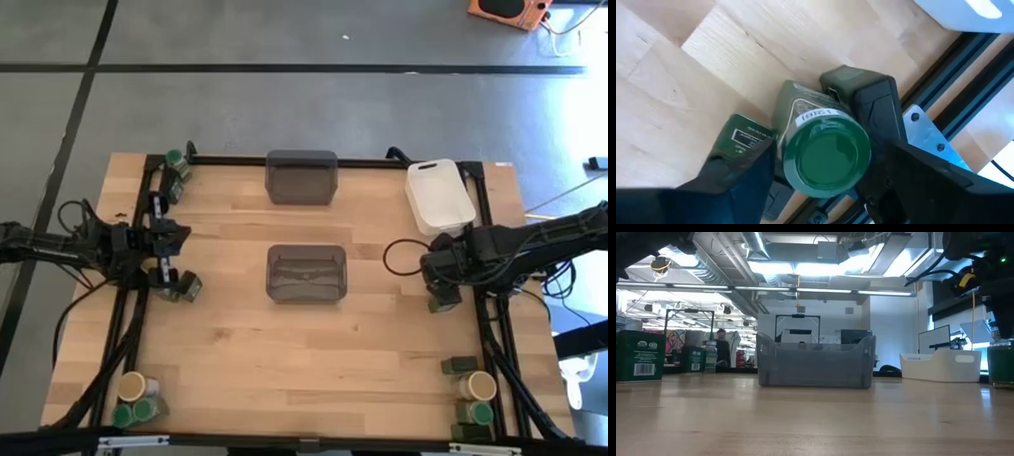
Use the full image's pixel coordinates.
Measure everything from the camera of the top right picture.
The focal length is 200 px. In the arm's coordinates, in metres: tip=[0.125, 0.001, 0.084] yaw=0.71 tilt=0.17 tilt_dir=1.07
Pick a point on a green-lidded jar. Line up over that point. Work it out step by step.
Green-lidded jar: pixel (827, 155)
Where the gripper would land: (833, 144)
Error right in the picture ~ -0.007 m
Error up in the picture ~ 0.002 m
Picture right, in the arm's axes = (cos(yaw), sin(yaw)) = (cos(0.71), sin(0.71)) = (0.758, 0.652)
Picture up, in the arm's axes = (-sin(yaw), cos(yaw)) = (-0.652, 0.758)
Move = error right * picture right + error up * picture up = -0.007 * (0.758, 0.652) + 0.002 * (-0.652, 0.758) = (-0.007, -0.003) m
Goal = tip + move = (0.125, 0.001) + (-0.007, -0.003) = (0.118, -0.002) m
Distance to move = sqrt((-0.007)**2 + (-0.003)**2) = 0.008 m
Already lined up (within 0.02 m)? 0.008 < 0.02, so yes
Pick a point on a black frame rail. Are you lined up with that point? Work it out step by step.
Black frame rail: pixel (955, 109)
Where the gripper would land: (833, 144)
Error right in the picture ~ 0.163 m
Error up in the picture ~ -0.015 m (measured in the arm's xy plane; from this camera angle, the point appears above the landing spot)
Picture right, in the arm's axes = (cos(yaw), sin(yaw)) = (cos(0.71), sin(0.71)) = (0.758, 0.652)
Picture up, in the arm's axes = (-sin(yaw), cos(yaw)) = (-0.652, 0.758)
Move = error right * picture right + error up * picture up = 0.163 * (0.758, 0.652) + (-0.015) * (-0.652, 0.758) = (0.133, 0.095) m
Goal = tip + move = (0.125, 0.001) + (0.133, 0.095) = (0.258, 0.096) m
Distance to move = sqrt(0.133**2 + 0.095**2) = 0.163 m
Lined up (within 0.02 m)? 0.163 >= 0.02, so no
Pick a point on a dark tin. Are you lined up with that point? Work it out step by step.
Dark tin: pixel (743, 137)
Where the gripper would land: (833, 144)
Error right in the picture ~ -0.058 m
Error up in the picture ~ -0.018 m (measured in the arm's xy plane; from this camera angle, the point appears above the landing spot)
Picture right, in the arm's axes = (cos(yaw), sin(yaw)) = (cos(0.71), sin(0.71)) = (0.758, 0.652)
Picture up, in the arm's axes = (-sin(yaw), cos(yaw)) = (-0.652, 0.758)
Move = error right * picture right + error up * picture up = -0.058 * (0.758, 0.652) + (-0.018) * (-0.652, 0.758) = (-0.032, -0.051) m
Goal = tip + move = (0.125, 0.001) + (-0.032, -0.051) = (0.093, -0.050) m
Distance to move = sqrt((-0.032)**2 + (-0.051)**2) = 0.060 m
Lined up (within 0.02 m)? 0.060 >= 0.02, so no
